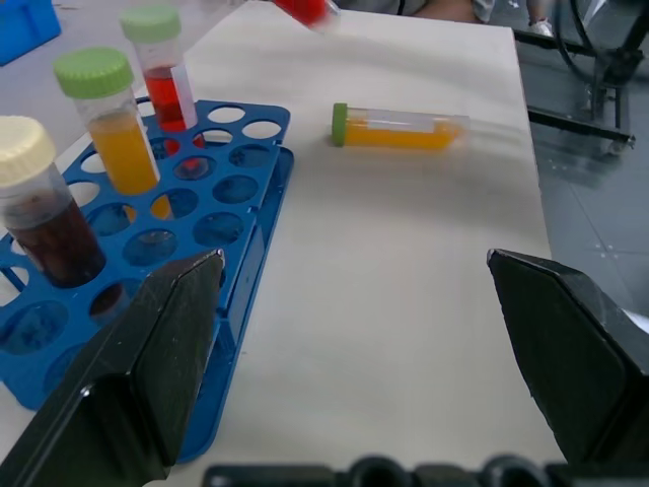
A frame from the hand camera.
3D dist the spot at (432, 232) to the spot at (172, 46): 20.8 centimeters
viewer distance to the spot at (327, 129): 36.9 centimeters
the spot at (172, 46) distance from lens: 24.6 centimeters
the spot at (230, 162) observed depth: 26.0 centimeters
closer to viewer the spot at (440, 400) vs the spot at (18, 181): the spot at (18, 181)
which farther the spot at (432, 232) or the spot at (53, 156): the spot at (432, 232)
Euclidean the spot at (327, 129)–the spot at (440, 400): 25.8 centimeters
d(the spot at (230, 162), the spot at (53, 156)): 11.6 centimeters
